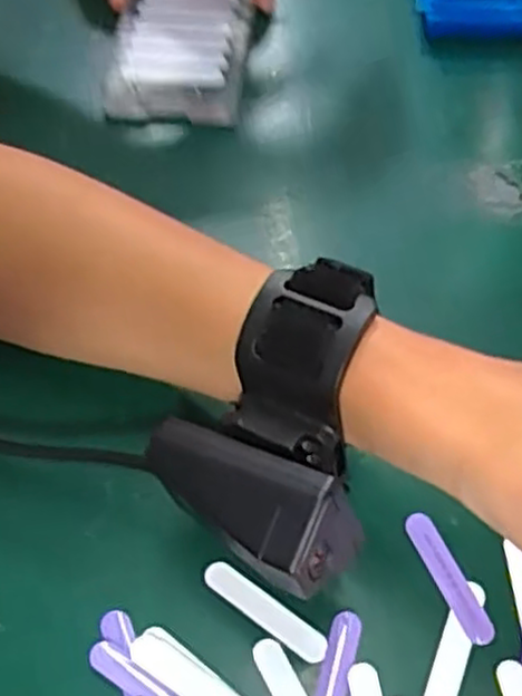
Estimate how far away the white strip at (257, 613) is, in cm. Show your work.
Edge pixels: (206, 567), (324, 656)
Real size ≈ 5.2 cm
Size in pixels = √((324 − 206)² + (656 − 567)²) = 148 px
Focal length ≈ 820 px
Distance = focal length × real size ÷ size in pixels = 820 × 5.2 ÷ 148 = 28.8 cm
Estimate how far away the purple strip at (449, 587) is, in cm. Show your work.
Edge pixels: (411, 514), (488, 644)
Real size ≈ 5.5 cm
Size in pixels = √((488 − 411)² + (644 − 514)²) = 151 px
Distance = focal length × real size ÷ size in pixels = 820 × 5.5 ÷ 151 = 29.9 cm
